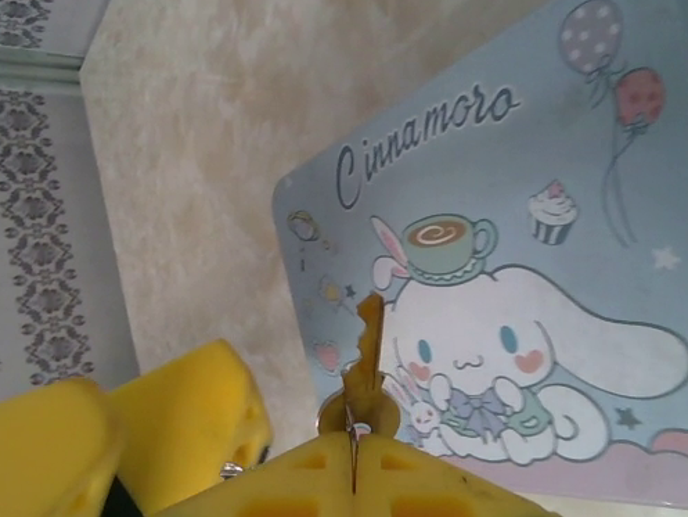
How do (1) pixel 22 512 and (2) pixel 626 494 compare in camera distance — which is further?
(2) pixel 626 494

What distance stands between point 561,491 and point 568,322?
4.9 centimetres

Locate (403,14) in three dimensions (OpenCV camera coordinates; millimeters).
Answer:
(30, -123, 272)

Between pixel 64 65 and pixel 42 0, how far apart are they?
0.116m

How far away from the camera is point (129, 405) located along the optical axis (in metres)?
0.147

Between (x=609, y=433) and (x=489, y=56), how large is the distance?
0.348 ft

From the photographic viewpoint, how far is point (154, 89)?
52.2 cm

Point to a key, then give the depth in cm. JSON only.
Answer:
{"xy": [356, 413], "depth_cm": 9.0}

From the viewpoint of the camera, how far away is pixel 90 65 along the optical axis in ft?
2.167

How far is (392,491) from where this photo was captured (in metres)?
0.071

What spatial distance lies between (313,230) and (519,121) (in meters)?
0.101

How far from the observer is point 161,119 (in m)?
0.517

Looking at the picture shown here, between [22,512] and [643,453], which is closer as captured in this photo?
[22,512]

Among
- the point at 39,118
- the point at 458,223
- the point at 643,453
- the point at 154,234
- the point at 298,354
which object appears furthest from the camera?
the point at 39,118

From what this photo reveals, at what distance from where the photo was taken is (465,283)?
16.8 cm

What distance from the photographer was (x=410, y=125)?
177 mm

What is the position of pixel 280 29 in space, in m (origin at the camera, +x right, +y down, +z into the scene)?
(-0.041, -0.149, 0.353)

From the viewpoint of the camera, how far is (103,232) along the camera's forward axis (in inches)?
28.59
